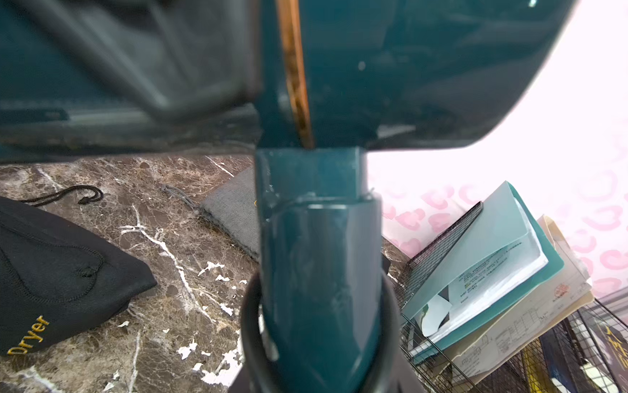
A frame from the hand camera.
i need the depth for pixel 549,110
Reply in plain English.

Relative to the camera, pixel 549,110 sits at a depth of 19.4 inches.

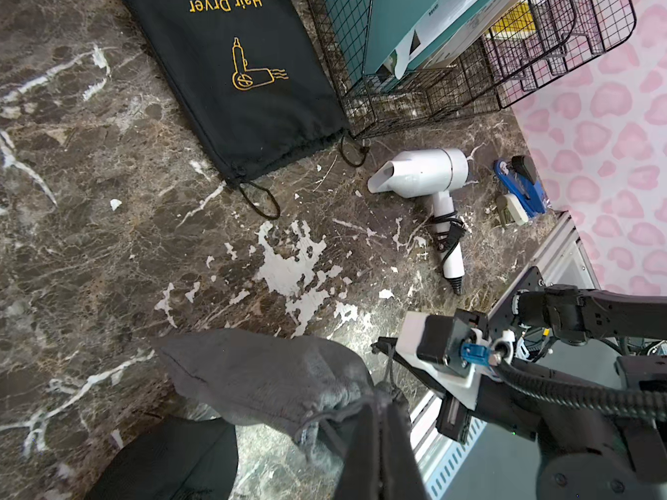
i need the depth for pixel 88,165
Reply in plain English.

Relative to the camera, pixel 88,165 sits at a depth of 14.1 inches.

